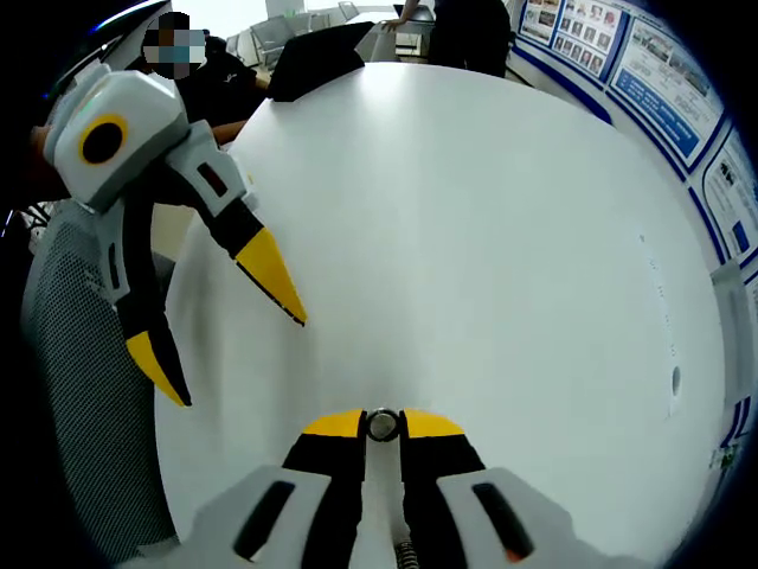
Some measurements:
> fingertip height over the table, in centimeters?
2.4
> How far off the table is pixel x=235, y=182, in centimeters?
9.7
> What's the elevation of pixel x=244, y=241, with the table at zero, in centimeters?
8.5
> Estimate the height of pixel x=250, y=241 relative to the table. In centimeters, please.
8.4
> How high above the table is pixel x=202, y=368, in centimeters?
0.0
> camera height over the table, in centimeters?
16.4
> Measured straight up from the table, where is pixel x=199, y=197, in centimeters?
10.1
